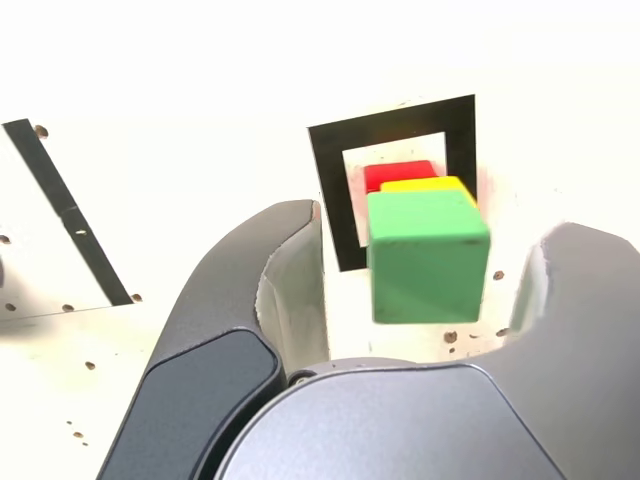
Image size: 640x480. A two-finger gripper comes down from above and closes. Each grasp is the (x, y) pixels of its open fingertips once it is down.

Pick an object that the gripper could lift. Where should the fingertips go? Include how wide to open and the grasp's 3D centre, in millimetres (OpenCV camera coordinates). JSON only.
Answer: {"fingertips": [[351, 296], [494, 185]], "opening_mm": 86, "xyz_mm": [48, 2, 186]}

